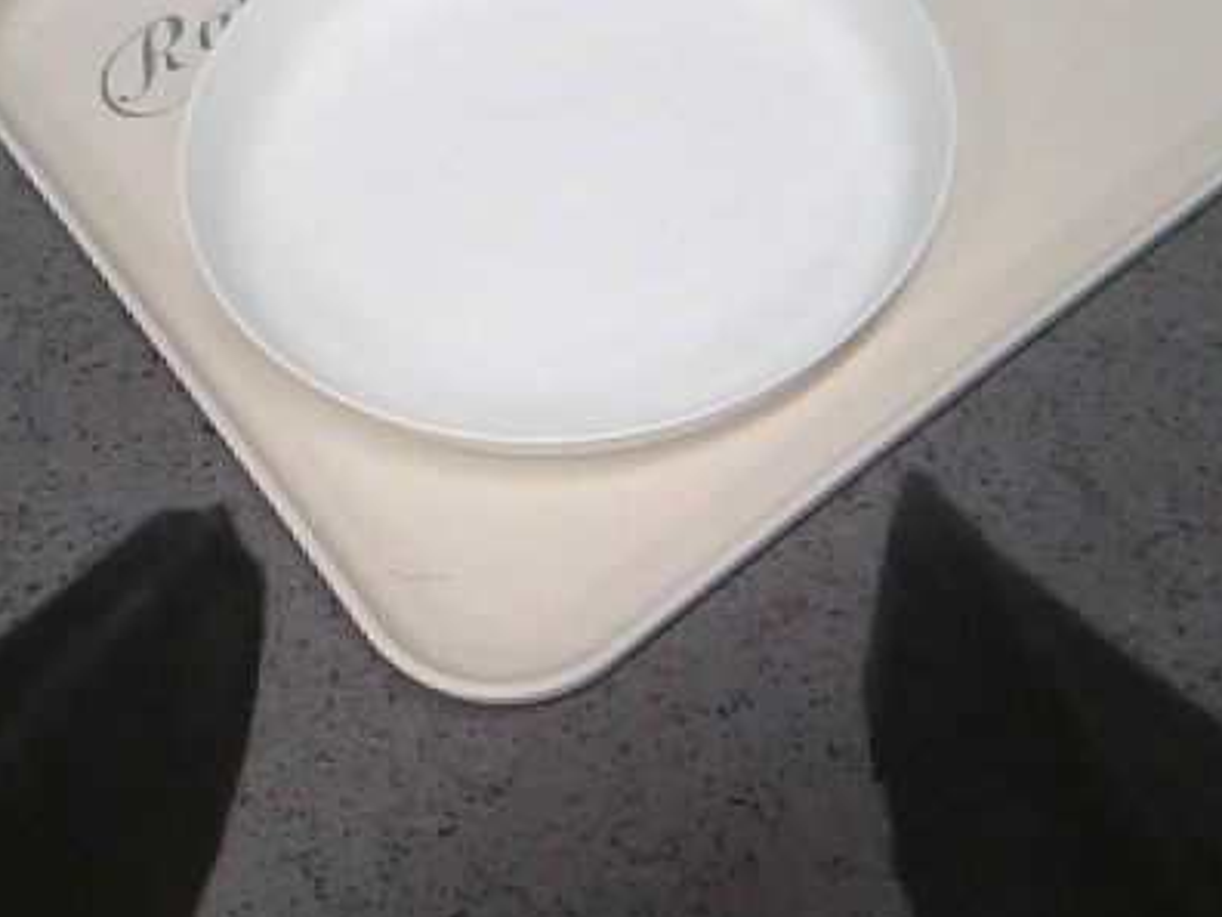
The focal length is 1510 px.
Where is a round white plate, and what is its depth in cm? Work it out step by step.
Position in the image: (572, 143)
Edge pixels: (183, 154), (951, 154)
Apparent size = 951 - 183 = 768 px
True size ≈ 18.2 cm
Distance from the camera = focal length * true size / apparent size = 1510 * 18.2 / 768 = 35.8 cm
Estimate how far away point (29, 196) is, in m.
0.389
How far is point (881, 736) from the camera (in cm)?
11.8
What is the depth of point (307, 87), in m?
0.395
